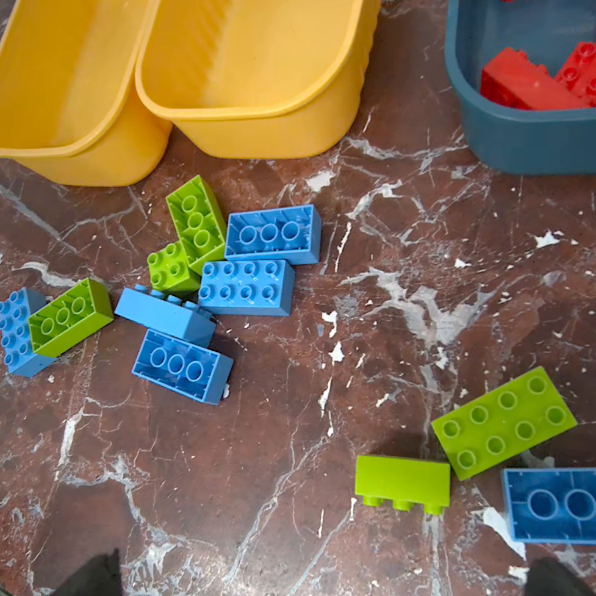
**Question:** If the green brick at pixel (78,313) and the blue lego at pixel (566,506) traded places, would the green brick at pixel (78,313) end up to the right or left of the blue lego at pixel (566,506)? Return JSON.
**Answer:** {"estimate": "right"}

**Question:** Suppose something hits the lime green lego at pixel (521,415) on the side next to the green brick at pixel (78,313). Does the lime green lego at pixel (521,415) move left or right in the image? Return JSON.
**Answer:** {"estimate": "right"}

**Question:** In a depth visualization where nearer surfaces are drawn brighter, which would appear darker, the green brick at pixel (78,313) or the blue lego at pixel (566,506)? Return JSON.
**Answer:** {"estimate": "the green brick"}

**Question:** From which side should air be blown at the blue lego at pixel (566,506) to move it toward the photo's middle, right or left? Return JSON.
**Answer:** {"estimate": "right"}

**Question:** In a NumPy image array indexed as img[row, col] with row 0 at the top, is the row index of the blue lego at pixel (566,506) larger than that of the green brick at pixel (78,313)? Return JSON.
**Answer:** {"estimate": "yes"}

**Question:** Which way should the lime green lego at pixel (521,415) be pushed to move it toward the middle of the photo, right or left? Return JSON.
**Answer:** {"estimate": "left"}

